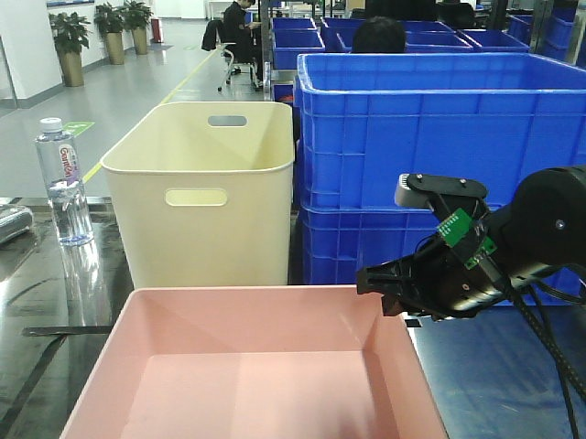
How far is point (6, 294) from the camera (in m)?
0.713
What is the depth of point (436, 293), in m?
0.382
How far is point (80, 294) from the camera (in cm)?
71.8
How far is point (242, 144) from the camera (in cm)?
90.6
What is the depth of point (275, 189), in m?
0.576
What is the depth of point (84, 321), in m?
0.660
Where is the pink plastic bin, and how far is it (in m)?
(258, 361), 0.583 m
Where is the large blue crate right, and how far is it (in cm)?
(365, 122), 55.8 cm
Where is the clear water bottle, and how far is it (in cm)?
(58, 149), 77.1 cm
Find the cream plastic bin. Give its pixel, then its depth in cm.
(202, 196), 94.6 cm
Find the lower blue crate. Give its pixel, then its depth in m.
(334, 243), 0.638 m
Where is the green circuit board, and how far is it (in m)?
(458, 227), 0.341 m
